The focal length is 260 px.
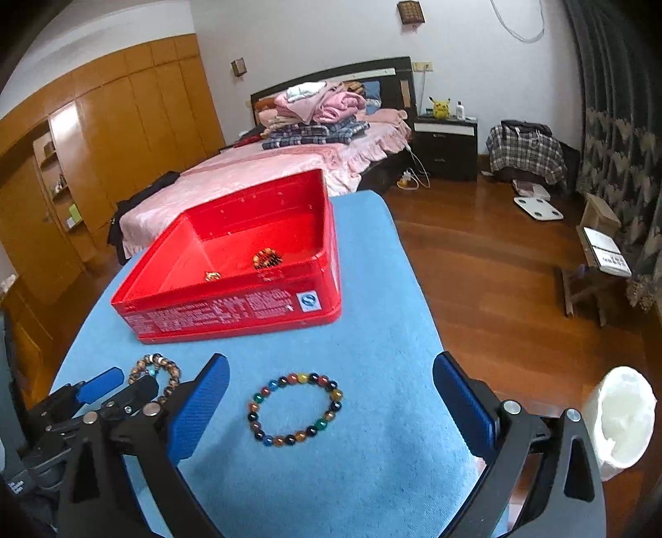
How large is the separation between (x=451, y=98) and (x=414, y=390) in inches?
89.95

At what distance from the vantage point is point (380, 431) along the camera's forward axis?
13.7 centimetres

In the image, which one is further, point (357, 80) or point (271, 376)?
point (357, 80)

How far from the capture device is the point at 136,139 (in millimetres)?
2018

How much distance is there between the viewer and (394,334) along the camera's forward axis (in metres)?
0.193

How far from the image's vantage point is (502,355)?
0.628 meters

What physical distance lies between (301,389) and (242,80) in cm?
351.1

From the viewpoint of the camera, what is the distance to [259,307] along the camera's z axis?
197 mm

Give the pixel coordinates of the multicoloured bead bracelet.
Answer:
[296, 408]

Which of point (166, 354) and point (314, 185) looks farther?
point (314, 185)

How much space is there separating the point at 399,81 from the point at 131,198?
2272 millimetres

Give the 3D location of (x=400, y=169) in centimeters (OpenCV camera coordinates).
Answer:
(51.1, -82.8, 169.6)

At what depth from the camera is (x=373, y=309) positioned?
0.217 meters

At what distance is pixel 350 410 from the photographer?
0.153 meters

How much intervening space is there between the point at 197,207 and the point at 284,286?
0.919ft

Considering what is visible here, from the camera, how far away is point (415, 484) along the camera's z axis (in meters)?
0.105

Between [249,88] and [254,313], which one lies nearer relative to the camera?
[254,313]

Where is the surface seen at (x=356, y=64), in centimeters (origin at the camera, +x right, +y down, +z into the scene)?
(23.2, -194.5, 164.3)
